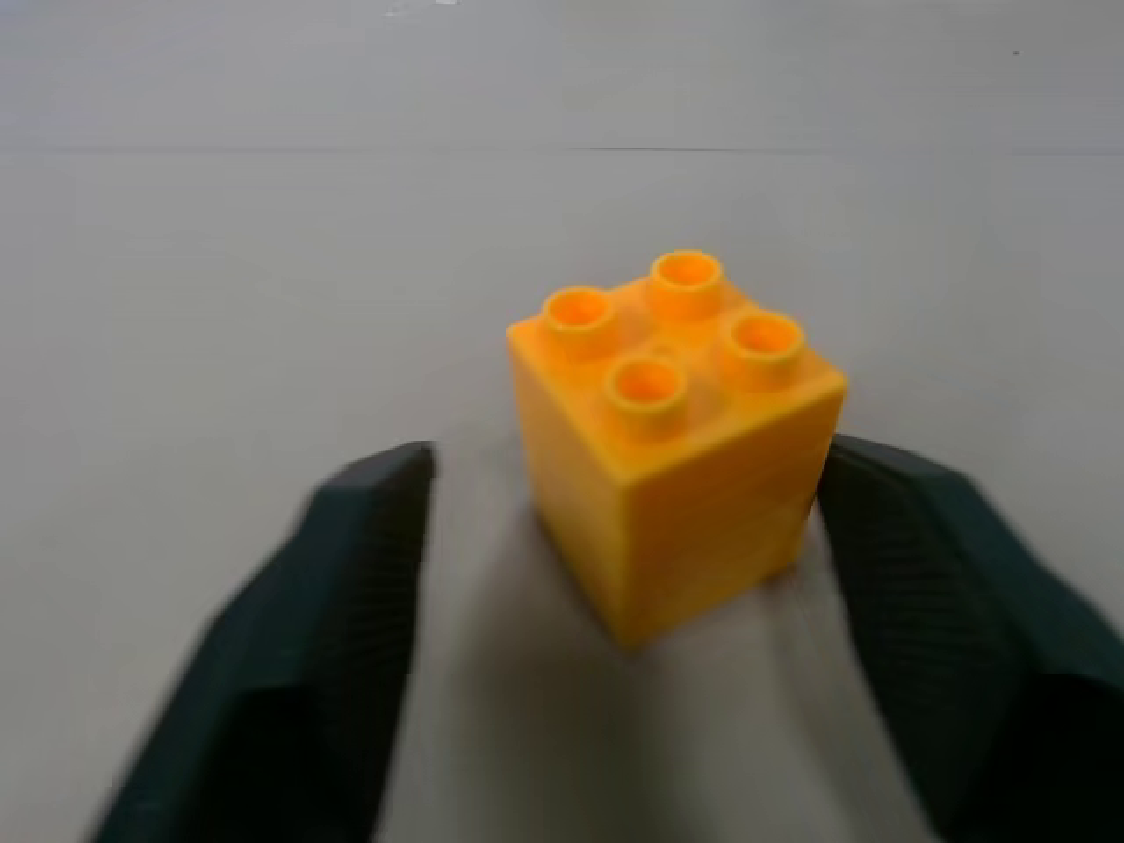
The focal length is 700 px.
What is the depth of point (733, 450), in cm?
7.7
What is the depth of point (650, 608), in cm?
9.0
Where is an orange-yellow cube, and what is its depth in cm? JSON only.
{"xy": [677, 403], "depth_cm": 7.4}
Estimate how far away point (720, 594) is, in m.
0.098
